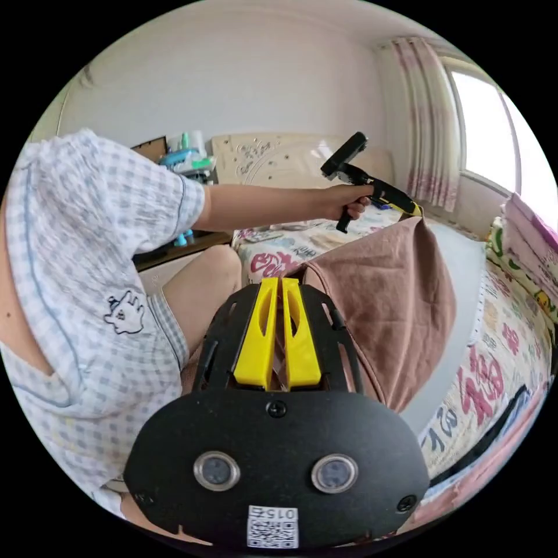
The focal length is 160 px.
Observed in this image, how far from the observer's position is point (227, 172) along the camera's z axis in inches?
44.27

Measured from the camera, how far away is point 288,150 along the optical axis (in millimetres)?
1184

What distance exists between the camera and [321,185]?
1409 millimetres

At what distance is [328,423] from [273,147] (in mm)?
1650

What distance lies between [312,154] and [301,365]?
1779 mm

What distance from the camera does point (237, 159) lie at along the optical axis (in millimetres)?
1100

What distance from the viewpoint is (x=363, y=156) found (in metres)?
1.430

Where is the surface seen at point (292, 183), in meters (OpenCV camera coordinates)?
(0.140, -0.918, 1.325)

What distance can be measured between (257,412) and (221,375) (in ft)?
0.079

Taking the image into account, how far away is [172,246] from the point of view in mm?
878

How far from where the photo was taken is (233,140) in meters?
1.016

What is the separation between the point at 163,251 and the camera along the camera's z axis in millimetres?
869

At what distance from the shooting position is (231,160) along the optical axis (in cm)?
108.8

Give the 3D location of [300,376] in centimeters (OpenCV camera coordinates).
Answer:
(1.0, 3.7, 6.1)

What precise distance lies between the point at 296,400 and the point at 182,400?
0.135 ft

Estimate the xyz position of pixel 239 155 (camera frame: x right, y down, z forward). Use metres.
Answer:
(-0.303, -1.062, 1.089)

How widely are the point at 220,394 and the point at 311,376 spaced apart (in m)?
0.036

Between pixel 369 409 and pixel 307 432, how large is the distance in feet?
0.076
